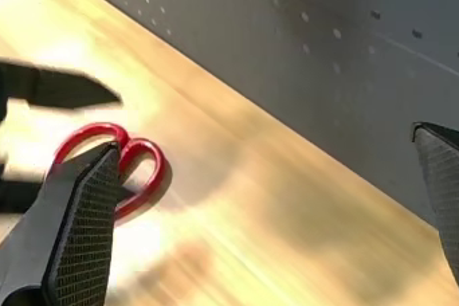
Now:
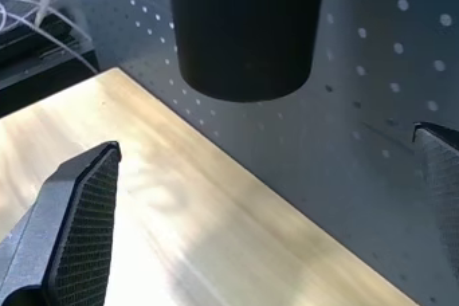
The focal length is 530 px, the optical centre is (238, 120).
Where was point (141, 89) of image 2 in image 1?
out of view
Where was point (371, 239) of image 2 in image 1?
[304, 110]
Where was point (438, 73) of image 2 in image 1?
out of view
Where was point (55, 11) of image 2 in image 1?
out of view
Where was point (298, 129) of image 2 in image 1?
[224, 4]
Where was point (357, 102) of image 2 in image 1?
out of view
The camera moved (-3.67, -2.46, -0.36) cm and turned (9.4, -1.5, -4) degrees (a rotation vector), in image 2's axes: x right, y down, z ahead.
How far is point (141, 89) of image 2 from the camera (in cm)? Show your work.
In image 1: out of view, so can't triangulate
Estimated depth ~ 54.9 cm
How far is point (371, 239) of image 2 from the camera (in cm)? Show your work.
In image 1: (304, 110)
Lens distortion: small
With the camera's turn undone = (304, 110) rotated by (-9.4, 1.5, 4) degrees = (316, 203)
Disparity in x = 316 - 371 = -55 px
Pixels from centre = 316 - 238 = 78 px
Depth = (focal length * move right - pixels from centre * move ahead) / disparity = (530 * (-3.67) - 78 * (-0.36)) / (-55) = (-1945.1 - (-28.08)) / (-55) = -1917.02 / (-55) = 34.9 cm
